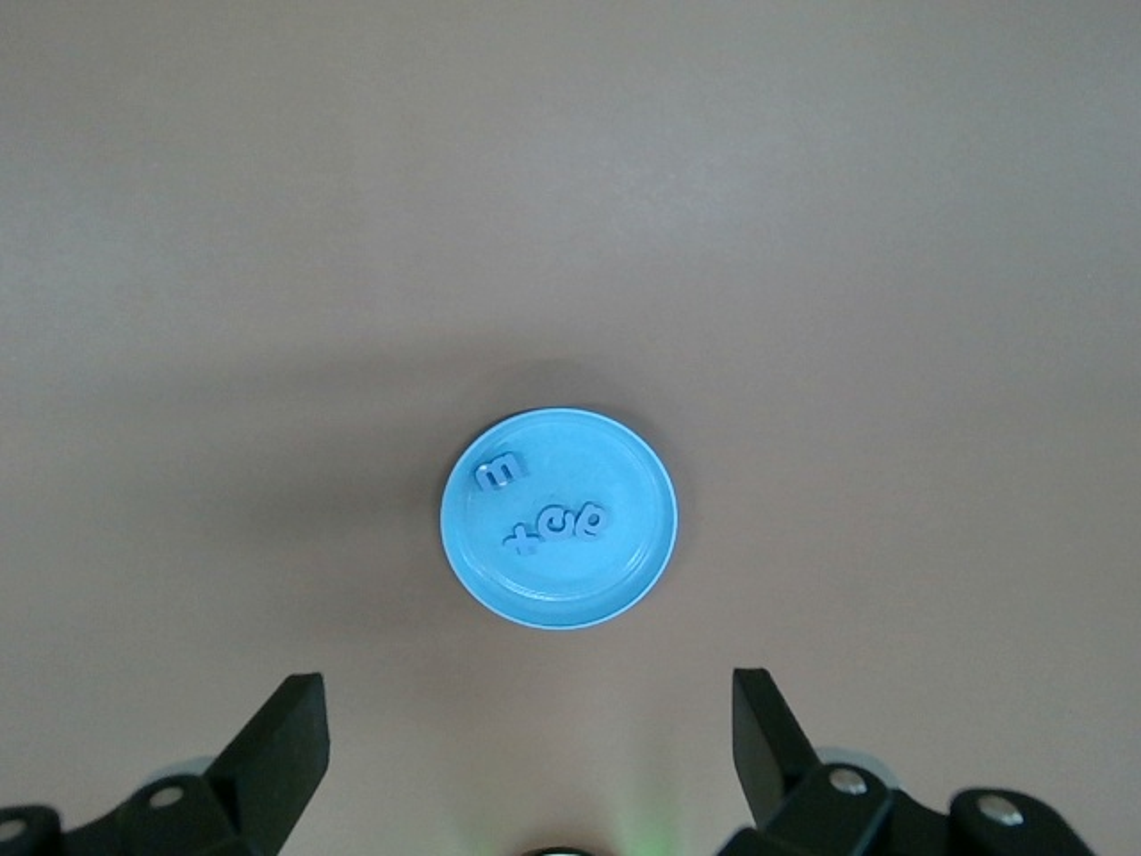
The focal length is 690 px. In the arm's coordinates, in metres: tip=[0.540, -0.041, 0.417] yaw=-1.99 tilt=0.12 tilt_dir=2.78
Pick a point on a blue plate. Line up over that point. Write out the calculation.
Blue plate: pixel (560, 503)
Spot straight below the gripper: (552, 384)
Gap right in the image ≈ 0.005 m
Gap up in the image ≈ -0.103 m
Image right, in the arm's axes = (cos(yaw), sin(yaw)) = (cos(-1.99), sin(-1.99)) = (-0.407, -0.913)
Image up, in the arm's axes = (-sin(yaw), cos(yaw)) = (0.913, -0.407)
Move = gap right * image right + gap up * image up = 0.005 * (-0.407, -0.913) + (-0.103) * (0.913, -0.407) = (-0.096, 0.037) m
New position = tip + move = (0.540, -0.041) + (-0.096, 0.037) = (0.444, -0.004) m
Distance to move = sqrt((-0.096)^2 + 0.037^2) = 0.103 m
Lined up to begin with (within 0.02 m)? 0.103 >= 0.02, so no
